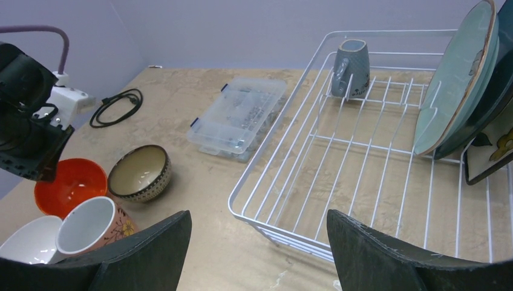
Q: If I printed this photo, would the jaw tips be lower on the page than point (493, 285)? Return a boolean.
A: False.
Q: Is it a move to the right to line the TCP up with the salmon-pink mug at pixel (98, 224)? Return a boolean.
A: False
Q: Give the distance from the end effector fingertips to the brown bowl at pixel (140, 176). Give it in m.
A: Estimated at 0.425 m.
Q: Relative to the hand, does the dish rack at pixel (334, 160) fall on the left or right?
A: Right, judging by the image.
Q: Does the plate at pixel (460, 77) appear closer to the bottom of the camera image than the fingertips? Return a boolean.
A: False.
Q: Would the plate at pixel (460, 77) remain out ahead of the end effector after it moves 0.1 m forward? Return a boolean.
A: True
